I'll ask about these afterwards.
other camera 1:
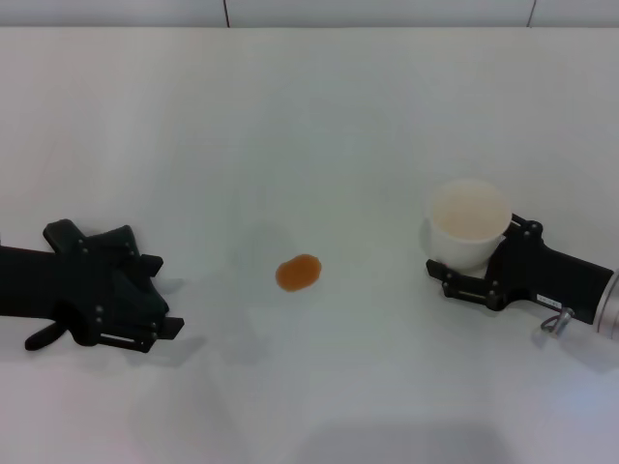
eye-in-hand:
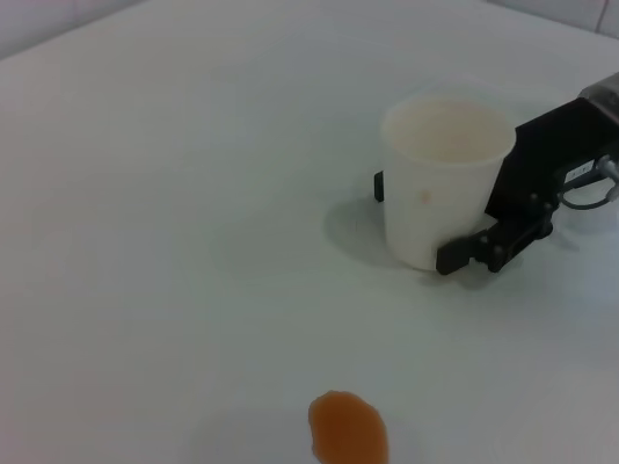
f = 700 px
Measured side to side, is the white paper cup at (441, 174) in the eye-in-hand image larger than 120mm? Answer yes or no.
No.
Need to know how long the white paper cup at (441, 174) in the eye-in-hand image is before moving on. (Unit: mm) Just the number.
98
